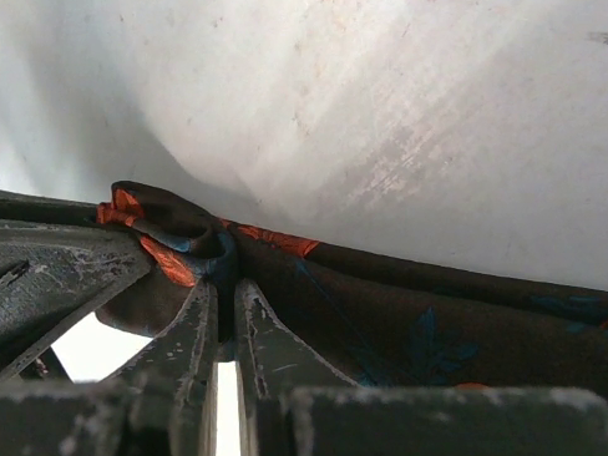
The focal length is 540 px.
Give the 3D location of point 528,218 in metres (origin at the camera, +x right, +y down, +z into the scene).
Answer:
(0.042, -0.002, 0.107)

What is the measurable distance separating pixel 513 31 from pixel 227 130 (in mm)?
74

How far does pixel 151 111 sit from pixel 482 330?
11.2 cm

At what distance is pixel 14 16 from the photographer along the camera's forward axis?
7.54 inches

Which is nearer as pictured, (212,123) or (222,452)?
(222,452)

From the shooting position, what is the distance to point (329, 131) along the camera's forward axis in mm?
126

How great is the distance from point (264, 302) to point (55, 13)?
0.131 m

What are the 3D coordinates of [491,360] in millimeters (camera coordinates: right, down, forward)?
(35, 26, 109)

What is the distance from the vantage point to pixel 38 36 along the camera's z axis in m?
0.186

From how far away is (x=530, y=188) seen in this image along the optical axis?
105 mm

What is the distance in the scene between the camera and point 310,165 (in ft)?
0.435

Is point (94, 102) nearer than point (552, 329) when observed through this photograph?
No

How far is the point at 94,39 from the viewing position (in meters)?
0.167

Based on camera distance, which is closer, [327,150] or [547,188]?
[547,188]

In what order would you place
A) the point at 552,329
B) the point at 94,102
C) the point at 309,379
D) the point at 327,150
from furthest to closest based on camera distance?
the point at 94,102, the point at 327,150, the point at 552,329, the point at 309,379

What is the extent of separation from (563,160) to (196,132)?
0.093m

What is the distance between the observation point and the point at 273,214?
14.5 cm

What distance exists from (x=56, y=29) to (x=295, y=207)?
11.3 cm

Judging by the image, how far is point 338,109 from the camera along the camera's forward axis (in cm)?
12.3

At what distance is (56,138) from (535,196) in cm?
17.0

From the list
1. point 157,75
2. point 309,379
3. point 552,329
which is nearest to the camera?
point 309,379

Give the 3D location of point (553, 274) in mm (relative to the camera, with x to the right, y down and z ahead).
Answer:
(46, 9, 108)

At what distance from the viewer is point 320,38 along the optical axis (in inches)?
4.73
